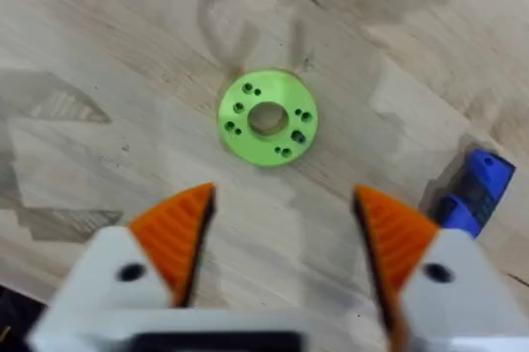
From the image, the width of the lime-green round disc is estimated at 9 cm.
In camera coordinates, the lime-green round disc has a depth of 31 cm.
